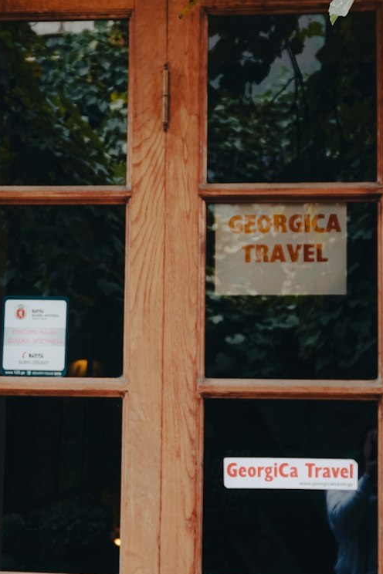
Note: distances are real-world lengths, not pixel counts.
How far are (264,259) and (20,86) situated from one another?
0.88m

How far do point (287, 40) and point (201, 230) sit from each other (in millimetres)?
597

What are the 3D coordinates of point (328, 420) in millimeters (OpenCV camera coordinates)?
(377, 367, 2545)

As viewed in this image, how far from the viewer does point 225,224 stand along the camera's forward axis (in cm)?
263

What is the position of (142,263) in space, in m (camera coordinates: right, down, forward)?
(-0.14, -0.07, 2.60)

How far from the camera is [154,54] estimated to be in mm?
2640

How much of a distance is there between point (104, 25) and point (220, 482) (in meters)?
1.35

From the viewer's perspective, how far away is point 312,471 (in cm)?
253

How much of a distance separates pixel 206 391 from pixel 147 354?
19 centimetres

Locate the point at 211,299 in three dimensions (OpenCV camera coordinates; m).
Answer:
(0.06, 0.04, 2.61)

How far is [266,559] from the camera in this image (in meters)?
2.52

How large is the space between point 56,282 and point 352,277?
0.84m

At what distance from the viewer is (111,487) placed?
257 centimetres

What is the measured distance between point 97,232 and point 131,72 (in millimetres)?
466

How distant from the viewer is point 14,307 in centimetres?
265

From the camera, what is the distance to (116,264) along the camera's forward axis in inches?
103

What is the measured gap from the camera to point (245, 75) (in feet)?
8.71

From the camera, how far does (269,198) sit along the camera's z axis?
2.62 m
